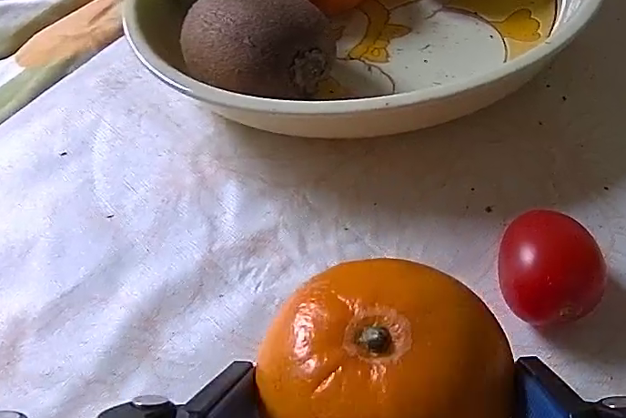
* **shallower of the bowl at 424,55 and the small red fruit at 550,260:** The small red fruit.
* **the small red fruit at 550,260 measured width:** 2.9 centimetres.
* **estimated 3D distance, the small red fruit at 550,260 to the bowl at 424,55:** 11.4 centimetres.
